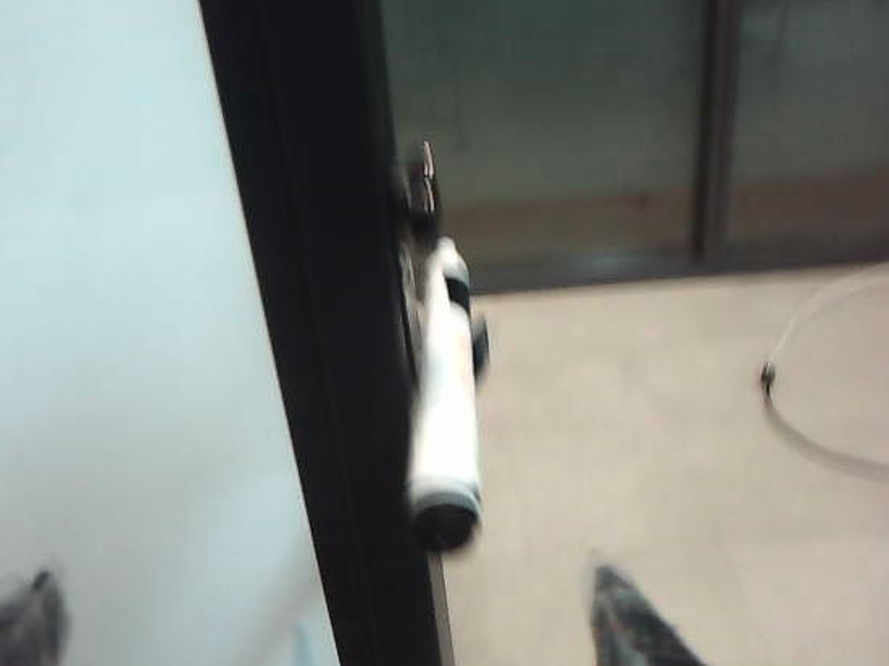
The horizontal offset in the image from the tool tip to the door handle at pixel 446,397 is 2.0cm to the right.
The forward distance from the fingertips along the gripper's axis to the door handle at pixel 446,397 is 7.8cm.
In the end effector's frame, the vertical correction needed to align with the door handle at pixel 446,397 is 3.3cm down.
